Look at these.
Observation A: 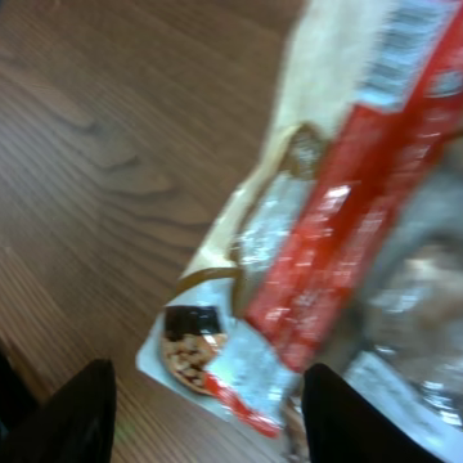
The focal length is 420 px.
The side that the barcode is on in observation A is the right.
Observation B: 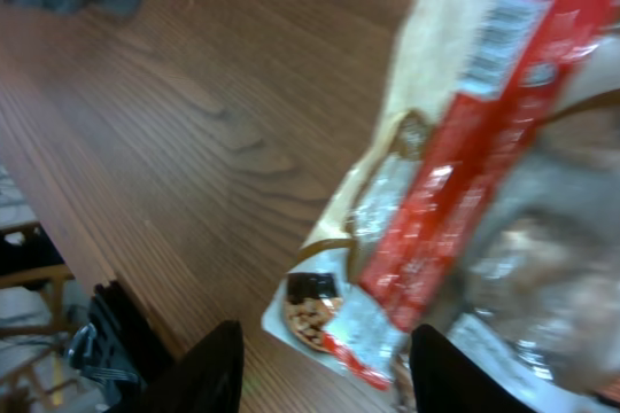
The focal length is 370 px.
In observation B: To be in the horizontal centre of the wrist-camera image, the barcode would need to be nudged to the left.
